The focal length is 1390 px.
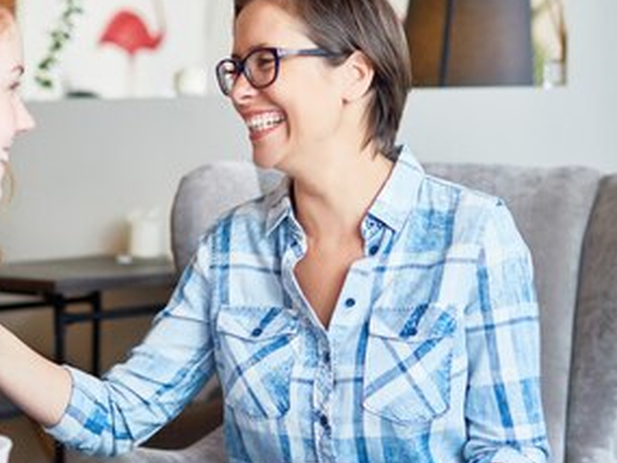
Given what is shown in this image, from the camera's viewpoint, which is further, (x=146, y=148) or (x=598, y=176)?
(x=146, y=148)

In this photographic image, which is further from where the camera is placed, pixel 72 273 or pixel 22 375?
pixel 72 273

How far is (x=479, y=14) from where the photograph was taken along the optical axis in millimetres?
2751

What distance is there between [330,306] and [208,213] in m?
0.58

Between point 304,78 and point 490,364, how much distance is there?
414mm

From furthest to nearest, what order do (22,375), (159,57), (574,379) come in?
(159,57), (574,379), (22,375)

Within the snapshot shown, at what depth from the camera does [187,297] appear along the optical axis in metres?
1.84

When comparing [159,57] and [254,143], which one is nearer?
[254,143]

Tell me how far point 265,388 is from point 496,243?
0.34 m

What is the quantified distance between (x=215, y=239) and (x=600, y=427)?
64cm

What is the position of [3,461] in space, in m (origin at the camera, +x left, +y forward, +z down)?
(0.24, 1.07, 0.18)

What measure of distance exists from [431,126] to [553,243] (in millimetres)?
616

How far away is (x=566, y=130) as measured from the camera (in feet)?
8.22

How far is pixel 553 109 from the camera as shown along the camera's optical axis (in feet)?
8.27

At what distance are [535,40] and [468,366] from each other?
1.21 meters

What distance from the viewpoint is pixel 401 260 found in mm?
1726

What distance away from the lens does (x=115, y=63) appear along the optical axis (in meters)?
6.24

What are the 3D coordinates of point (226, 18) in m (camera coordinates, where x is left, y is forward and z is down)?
(0.23, 3.97, -0.61)

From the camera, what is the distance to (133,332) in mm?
3517

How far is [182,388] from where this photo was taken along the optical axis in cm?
180

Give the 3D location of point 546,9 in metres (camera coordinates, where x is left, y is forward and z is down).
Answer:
(-0.47, 2.75, -0.44)

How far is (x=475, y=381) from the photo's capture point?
1.66 m

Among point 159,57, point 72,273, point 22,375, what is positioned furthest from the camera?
point 159,57
